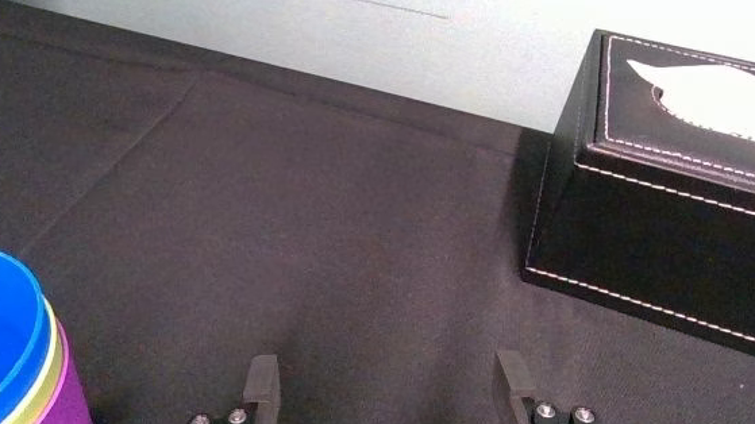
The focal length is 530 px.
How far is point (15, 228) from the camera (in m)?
0.30
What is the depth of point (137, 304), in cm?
26.9
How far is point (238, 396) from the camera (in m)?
0.24
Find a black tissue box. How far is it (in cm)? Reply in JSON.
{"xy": [654, 228], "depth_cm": 24.3}
